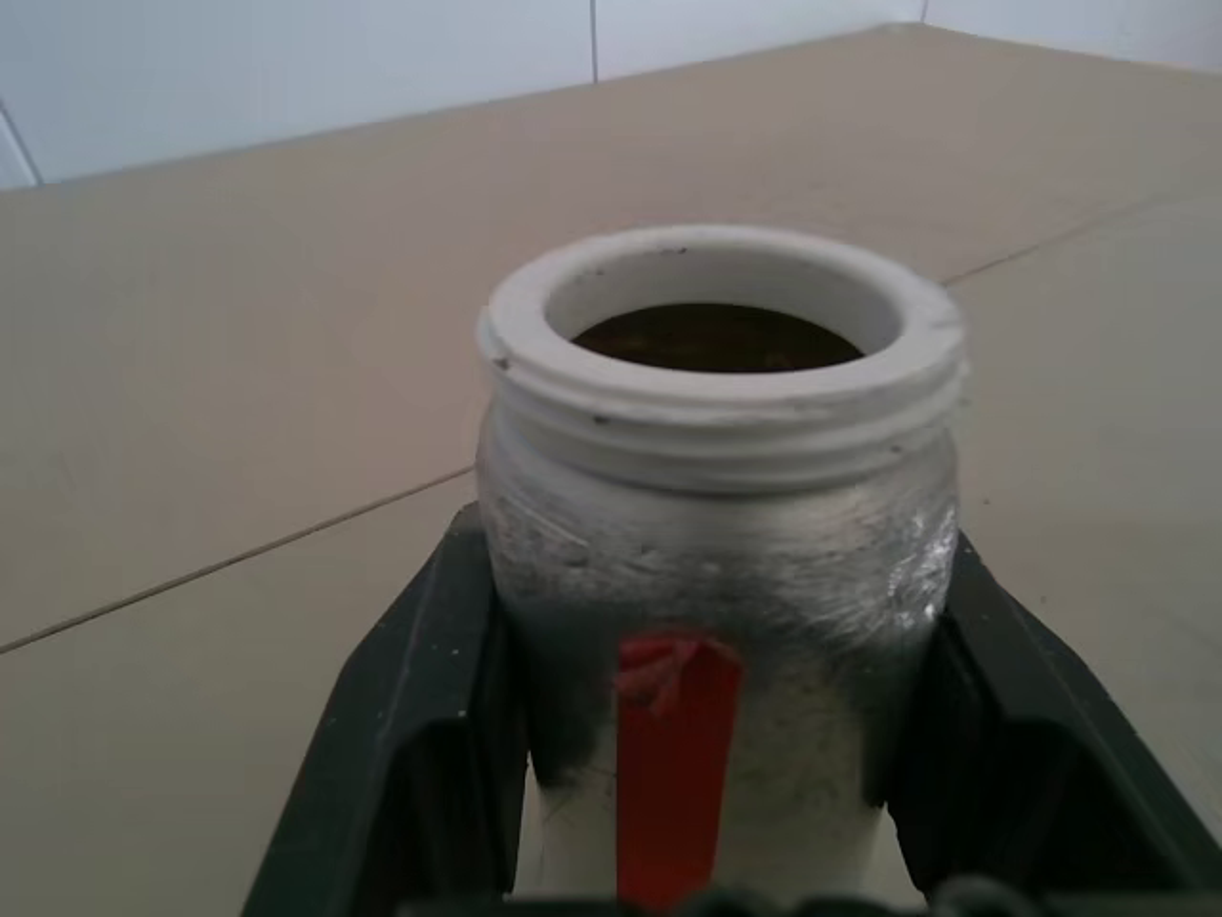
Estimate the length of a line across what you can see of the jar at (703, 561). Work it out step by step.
True size ≈ 3.9 cm
Endpoints: (491, 556), (949, 568)
Size in the image = √((949 - 491)² + (568 - 556)²) = 458 px
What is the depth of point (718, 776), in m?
0.063
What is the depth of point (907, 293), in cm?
6.4
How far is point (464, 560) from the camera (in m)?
0.073
